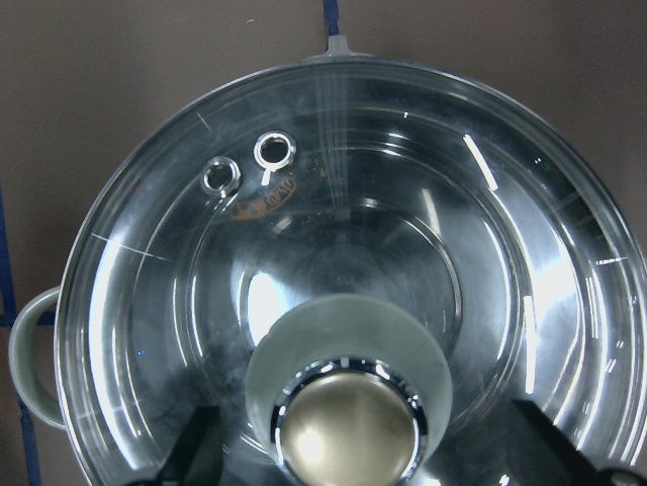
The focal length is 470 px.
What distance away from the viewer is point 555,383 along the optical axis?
21.4cm

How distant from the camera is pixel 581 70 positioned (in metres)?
0.301

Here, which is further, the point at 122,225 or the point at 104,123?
the point at 104,123

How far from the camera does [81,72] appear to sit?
31.5 cm

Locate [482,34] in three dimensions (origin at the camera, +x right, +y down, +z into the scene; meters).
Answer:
(0.099, -0.133, 0.302)

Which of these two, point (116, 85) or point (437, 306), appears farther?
point (116, 85)

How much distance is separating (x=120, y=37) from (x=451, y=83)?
239 mm

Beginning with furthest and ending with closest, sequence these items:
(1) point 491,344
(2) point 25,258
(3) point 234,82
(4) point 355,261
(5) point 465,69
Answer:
(2) point 25,258, (5) point 465,69, (4) point 355,261, (1) point 491,344, (3) point 234,82

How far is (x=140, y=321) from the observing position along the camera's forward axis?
21.3 centimetres

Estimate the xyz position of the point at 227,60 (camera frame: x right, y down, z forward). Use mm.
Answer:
(-68, -119, 310)

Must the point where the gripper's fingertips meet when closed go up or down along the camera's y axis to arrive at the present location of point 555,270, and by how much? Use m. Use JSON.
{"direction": "up", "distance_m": 0.046}

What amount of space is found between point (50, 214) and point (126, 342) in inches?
6.68

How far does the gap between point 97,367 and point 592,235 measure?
0.700 feet

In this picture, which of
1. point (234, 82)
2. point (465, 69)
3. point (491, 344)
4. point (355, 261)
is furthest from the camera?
point (465, 69)

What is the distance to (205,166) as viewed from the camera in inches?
8.18

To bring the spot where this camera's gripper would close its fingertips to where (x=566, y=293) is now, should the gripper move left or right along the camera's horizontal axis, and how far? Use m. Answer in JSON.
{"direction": "right", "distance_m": 0.094}

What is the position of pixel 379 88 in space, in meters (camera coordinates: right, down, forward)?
(0.020, -0.062, 0.191)

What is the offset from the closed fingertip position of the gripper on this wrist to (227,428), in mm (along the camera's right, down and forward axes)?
(-64, 38, 83)

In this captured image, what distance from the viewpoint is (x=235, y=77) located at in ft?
1.022

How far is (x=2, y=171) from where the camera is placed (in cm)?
32.3

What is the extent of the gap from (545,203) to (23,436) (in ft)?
1.254

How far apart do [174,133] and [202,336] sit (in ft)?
0.384

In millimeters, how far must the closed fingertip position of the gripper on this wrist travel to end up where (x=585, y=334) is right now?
110

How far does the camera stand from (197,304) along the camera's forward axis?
0.254 metres

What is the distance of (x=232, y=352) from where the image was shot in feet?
0.880

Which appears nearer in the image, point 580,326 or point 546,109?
point 580,326

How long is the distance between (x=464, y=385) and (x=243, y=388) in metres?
0.126
